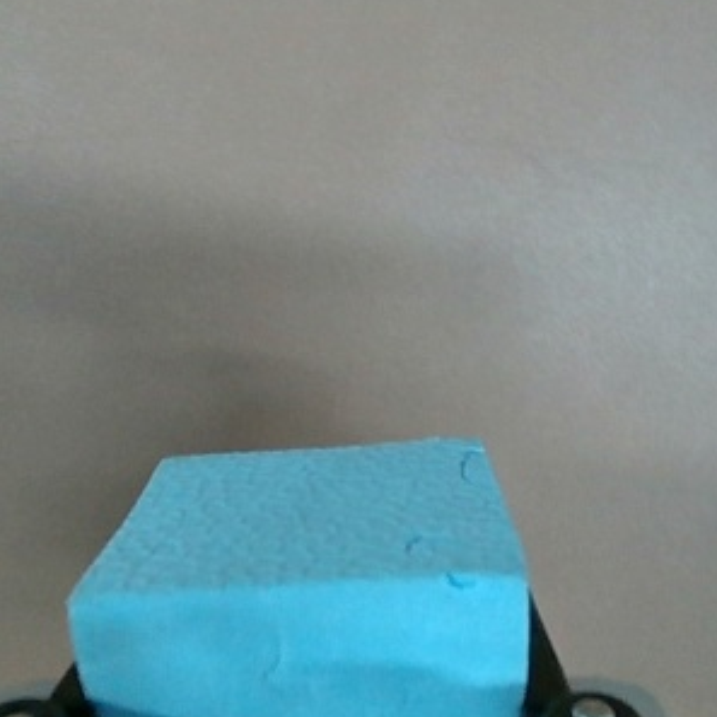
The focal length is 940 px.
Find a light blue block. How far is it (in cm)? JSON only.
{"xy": [300, 624], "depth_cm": 11.7}
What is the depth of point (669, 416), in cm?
29.3
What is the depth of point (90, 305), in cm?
30.1
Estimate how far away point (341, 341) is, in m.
0.297
